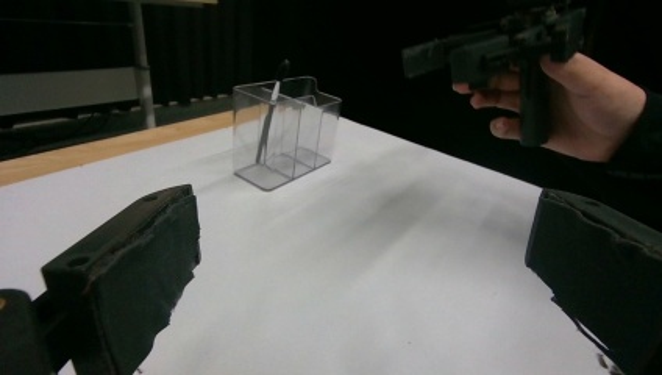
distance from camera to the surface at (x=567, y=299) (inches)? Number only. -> 3.1
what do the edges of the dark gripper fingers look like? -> they look rough and ragged, as if the covering is torn or peeling.
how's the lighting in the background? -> very dark
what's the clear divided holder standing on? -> a white tabletop surface
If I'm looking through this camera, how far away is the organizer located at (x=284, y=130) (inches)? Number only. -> 14.2
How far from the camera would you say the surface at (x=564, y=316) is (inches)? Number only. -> 11.0
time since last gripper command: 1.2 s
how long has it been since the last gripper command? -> 1.2 s
